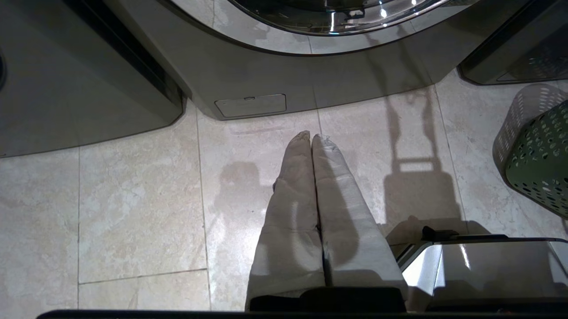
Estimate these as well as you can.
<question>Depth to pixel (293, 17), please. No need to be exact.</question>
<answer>41 cm.</answer>
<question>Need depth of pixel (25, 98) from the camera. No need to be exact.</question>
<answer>52 cm.</answer>
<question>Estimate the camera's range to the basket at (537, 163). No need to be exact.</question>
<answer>64 cm.</answer>
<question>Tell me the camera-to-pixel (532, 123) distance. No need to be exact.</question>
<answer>72 cm.</answer>
